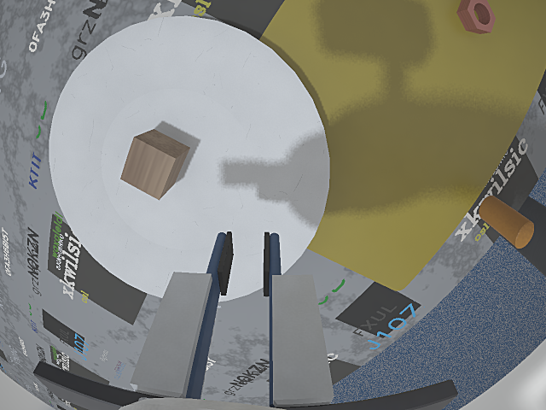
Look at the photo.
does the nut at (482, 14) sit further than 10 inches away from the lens No.
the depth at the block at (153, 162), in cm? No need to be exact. 14 centimeters.
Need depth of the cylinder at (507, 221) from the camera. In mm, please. 154 millimeters.
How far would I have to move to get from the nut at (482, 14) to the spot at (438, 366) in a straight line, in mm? 2768 millimeters.
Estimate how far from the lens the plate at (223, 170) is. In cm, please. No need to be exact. 17 centimeters.
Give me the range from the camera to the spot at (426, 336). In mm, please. 1632 millimeters.
